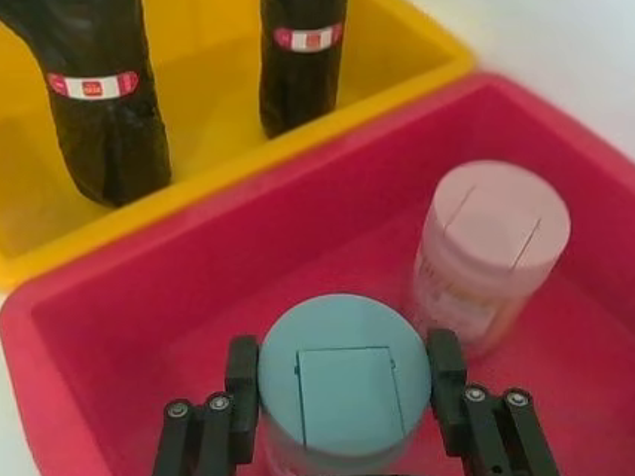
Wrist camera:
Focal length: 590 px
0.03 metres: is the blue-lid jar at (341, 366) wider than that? yes
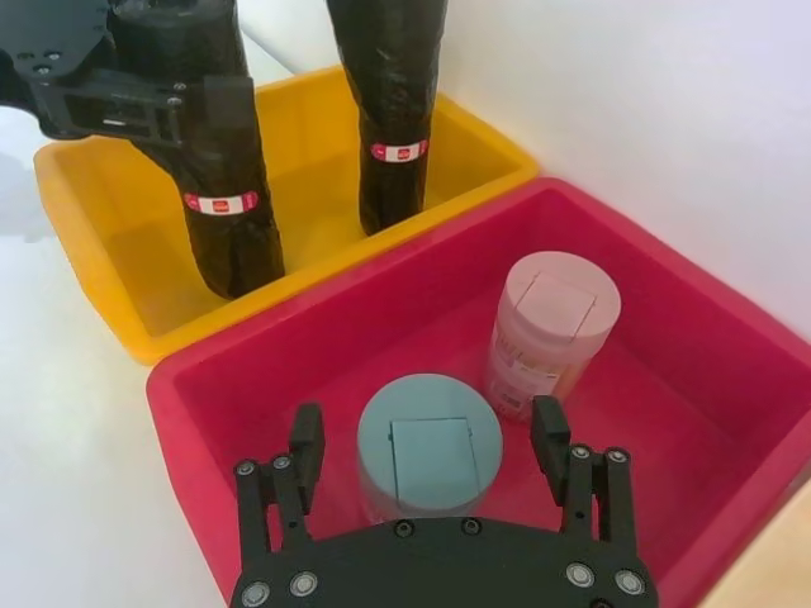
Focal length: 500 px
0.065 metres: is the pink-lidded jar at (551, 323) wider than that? no
